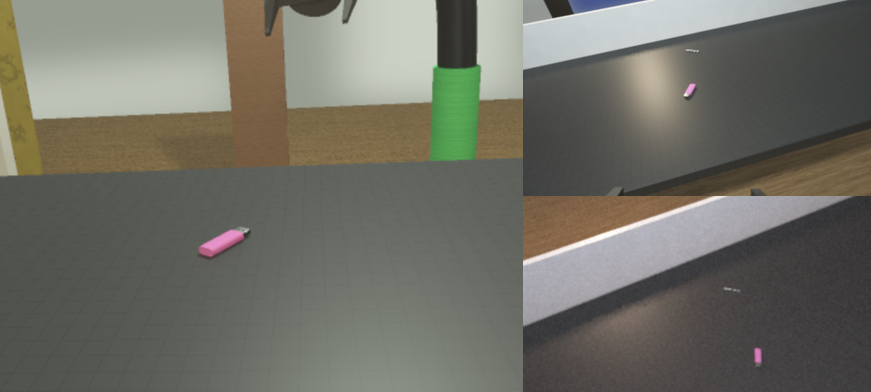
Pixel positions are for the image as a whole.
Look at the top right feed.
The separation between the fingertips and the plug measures 14.4 inches.
